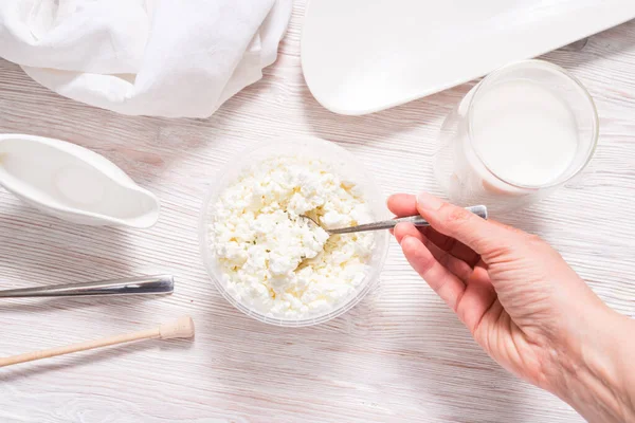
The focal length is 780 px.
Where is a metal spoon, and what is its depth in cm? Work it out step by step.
Position in the image: (394, 222)
Edge pixels: (301, 216), (485, 212)
Span in the image = √((485 − 301)² + (216 − 212)²) = 184 px
Real span ≈ 10.6 cm
Distance from the camera = focal length × real span / span in the image = 780 × 10.6 / 184 = 44.9 cm
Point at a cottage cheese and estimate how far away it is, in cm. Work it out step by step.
Position in the image: (291, 241)
Edge pixels: (251, 169), (333, 309)
Span in the image = √((333 − 251)² + (309 − 169)²) = 162 px
Real span ≈ 9.7 cm
Distance from the camera = focal length × real span / span in the image = 780 × 9.7 / 162 = 46.7 cm
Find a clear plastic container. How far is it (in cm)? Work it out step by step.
Position in the image: (341, 169)
Edge pixels: (205, 199), (387, 233)
Span in the image = √((387 − 205)² + (233 − 199)²) = 185 px
Real span ≈ 11.5 cm
Distance from the camera = focal length × real span / span in the image = 780 × 11.5 / 185 = 48.5 cm
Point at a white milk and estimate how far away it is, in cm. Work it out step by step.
Position in the image: (523, 133)
Edge pixels: (483, 92), (562, 173)
Span in the image = √((562 − 483)² + (173 − 92)²) = 113 px
Real span ≈ 6.8 cm
Distance from the camera = focal length × real span / span in the image = 780 × 6.8 / 113 = 46.9 cm
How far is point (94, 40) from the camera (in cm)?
47.7
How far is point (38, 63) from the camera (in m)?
0.482
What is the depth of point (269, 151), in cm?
48.8
